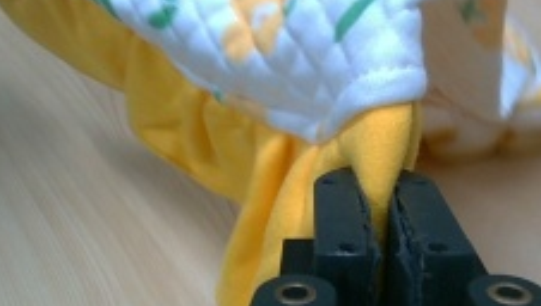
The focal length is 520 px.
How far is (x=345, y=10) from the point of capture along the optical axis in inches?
4.73

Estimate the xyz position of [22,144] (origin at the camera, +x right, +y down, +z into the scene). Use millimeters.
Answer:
(-145, -4, 324)

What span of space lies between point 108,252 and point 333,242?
196mm

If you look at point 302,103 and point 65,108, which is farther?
point 65,108

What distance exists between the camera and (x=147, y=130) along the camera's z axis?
0.220 metres

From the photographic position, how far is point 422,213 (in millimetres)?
84

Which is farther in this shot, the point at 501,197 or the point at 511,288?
the point at 501,197

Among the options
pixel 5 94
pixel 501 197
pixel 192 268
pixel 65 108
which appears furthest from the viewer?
pixel 5 94

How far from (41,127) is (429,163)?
0.232m

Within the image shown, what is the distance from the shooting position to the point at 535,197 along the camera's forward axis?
7.96 inches

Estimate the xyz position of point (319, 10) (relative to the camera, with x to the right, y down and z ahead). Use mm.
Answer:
(12, -34, 125)

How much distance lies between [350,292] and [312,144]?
6.5 centimetres

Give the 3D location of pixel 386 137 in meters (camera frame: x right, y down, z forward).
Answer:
(0.022, -0.003, 0.098)

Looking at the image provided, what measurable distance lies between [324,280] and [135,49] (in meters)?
0.151

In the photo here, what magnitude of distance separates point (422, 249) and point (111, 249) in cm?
20.5

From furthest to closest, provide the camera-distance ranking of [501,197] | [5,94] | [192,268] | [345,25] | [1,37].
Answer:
[1,37] → [5,94] → [192,268] → [501,197] → [345,25]

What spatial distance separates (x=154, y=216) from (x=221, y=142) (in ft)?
0.268

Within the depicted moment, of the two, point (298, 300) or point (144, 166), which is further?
point (144, 166)

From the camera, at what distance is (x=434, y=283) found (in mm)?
71

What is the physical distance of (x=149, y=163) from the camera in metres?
0.282

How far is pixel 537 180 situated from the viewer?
207 millimetres

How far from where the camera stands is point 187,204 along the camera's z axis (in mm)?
256

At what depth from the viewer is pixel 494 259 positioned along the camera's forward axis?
7.50 inches
